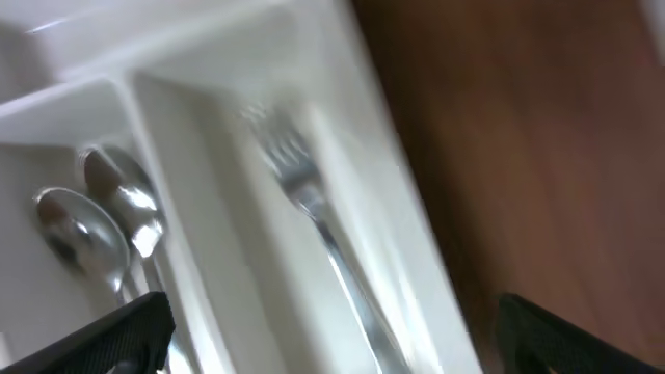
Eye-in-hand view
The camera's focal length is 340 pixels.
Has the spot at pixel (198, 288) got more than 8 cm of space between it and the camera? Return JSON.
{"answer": true}
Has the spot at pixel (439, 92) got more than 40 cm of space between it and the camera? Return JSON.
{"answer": false}
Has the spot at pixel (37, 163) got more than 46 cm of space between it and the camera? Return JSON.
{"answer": false}
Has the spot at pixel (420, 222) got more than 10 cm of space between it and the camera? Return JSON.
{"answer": true}
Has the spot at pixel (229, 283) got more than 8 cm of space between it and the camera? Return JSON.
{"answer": true}
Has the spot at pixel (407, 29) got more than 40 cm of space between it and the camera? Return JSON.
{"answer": false}
